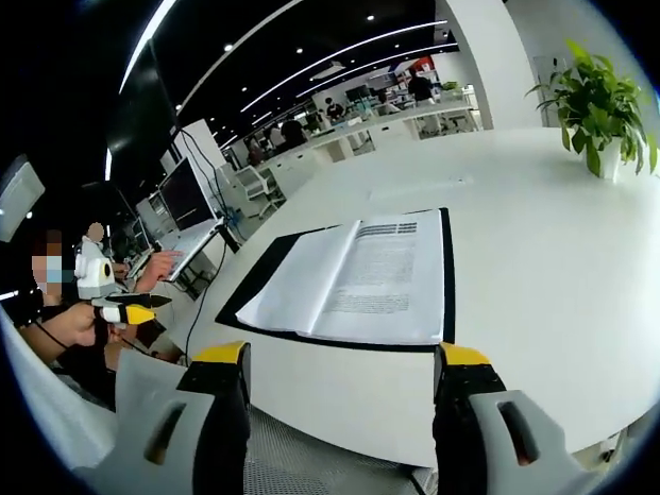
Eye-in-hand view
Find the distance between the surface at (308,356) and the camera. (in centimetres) 28.9 centimetres
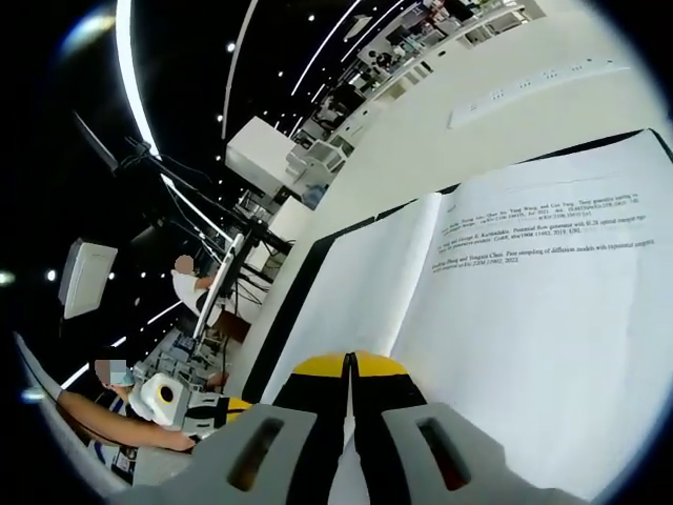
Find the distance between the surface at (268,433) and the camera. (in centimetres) 4.7 centimetres
